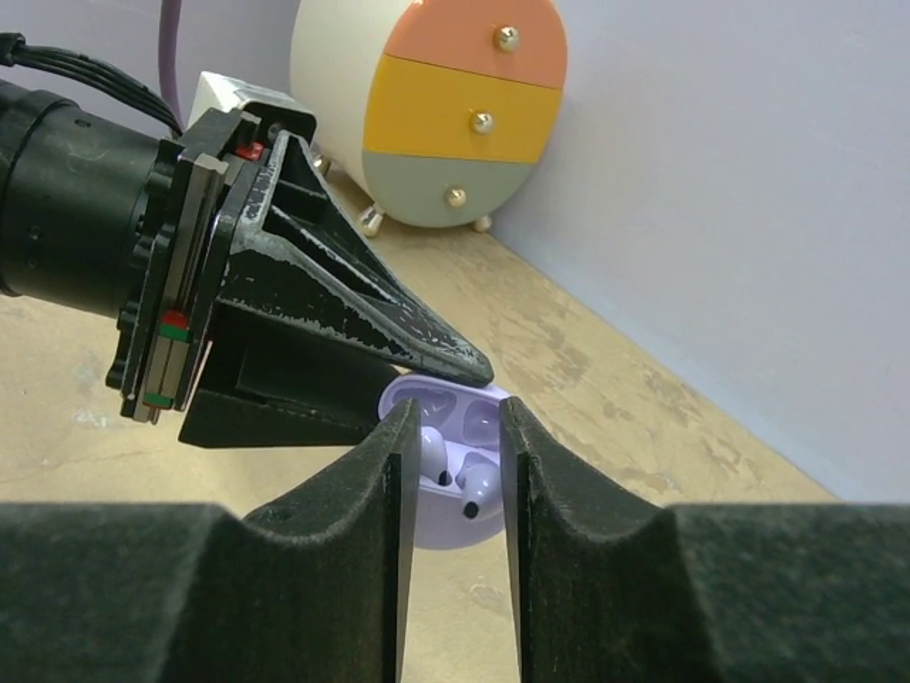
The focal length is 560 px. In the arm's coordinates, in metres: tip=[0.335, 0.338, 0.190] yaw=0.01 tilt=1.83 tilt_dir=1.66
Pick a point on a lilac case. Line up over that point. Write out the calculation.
Lilac case: pixel (462, 413)
Where the gripper would land: (445, 443)
Error right in the image ≈ 0.005 m
Error up in the image ≈ 0.013 m
Image right, in the arm's axes = (cos(yaw), sin(yaw)) = (cos(0.01), sin(0.01)) = (1.000, 0.010)
Image up, in the arm's axes = (-sin(yaw), cos(yaw)) = (-0.010, 1.000)
Move = error right × image right + error up × image up = 0.005 × (1.000, 0.010) + 0.013 × (-0.010, 1.000) = (0.005, 0.013) m
Goal = tip + move = (0.335, 0.338) + (0.005, 0.013) = (0.340, 0.351) m
Distance to move = √(0.005² + 0.013²) = 0.014 m
Lined up already (within 0.02 m)? 0.014 < 0.02, so yes
